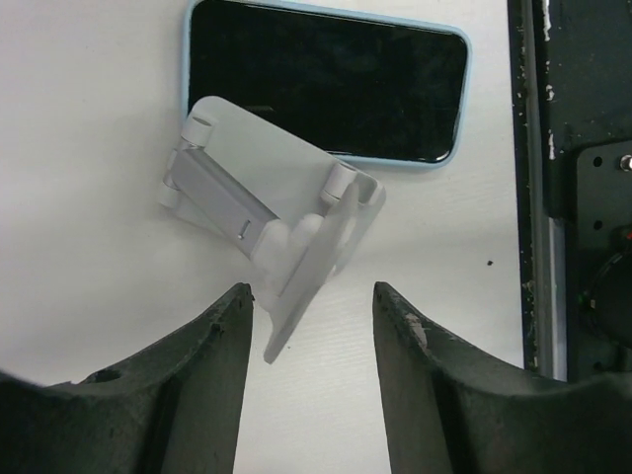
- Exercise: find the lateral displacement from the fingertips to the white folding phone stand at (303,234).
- 0.3cm to the left
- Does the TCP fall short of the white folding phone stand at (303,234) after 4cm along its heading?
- no
